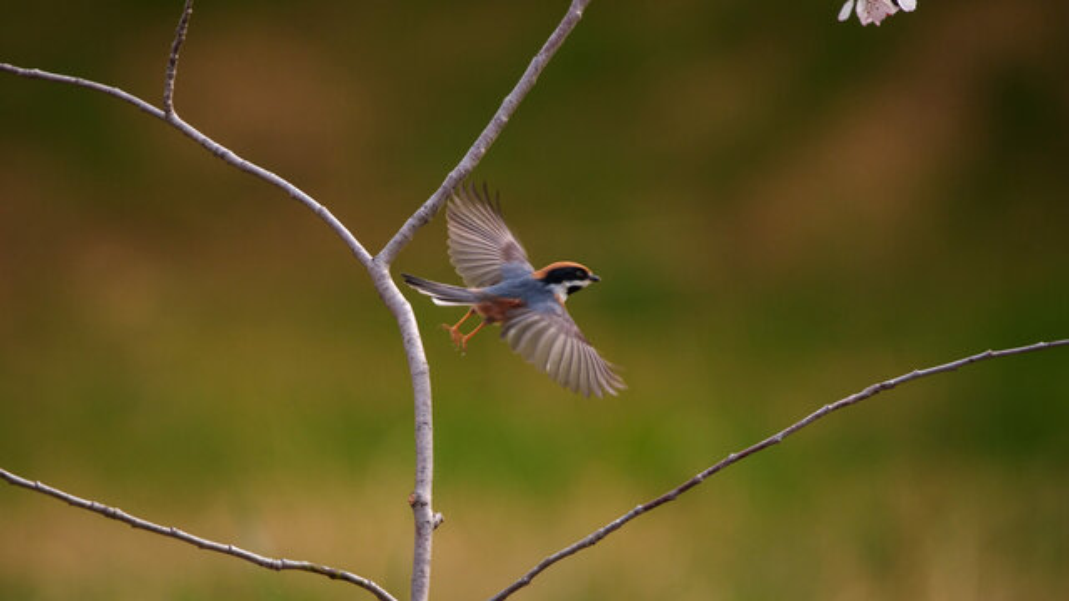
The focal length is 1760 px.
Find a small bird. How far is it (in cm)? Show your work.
Position in the image: (516, 296)
Endpoints: (446, 209), (608, 393)
Span in the image = sqrt((608 - 446)^2 + (393 - 209)^2) = 245 px
Physical span ≈ 12.4 cm
Depth = focal length * physical span / span in the image = 1760 * 12.4 / 245 = 89.1 cm
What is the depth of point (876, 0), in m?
0.779
